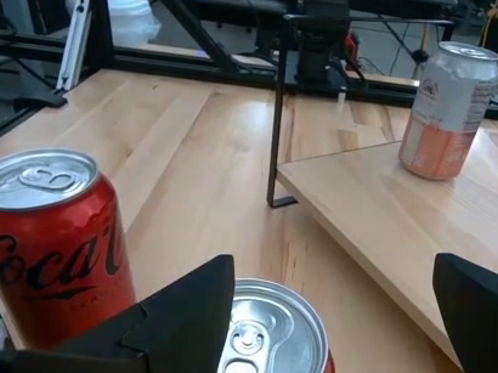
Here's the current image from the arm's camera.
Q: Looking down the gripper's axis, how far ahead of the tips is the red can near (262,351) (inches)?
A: To be level with the red can near (262,351), the gripper must still advance 0.3 inches.
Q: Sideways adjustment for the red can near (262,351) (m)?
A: The sideways correction needed to align the end effector with the red can near (262,351) is 0.024 metres left.
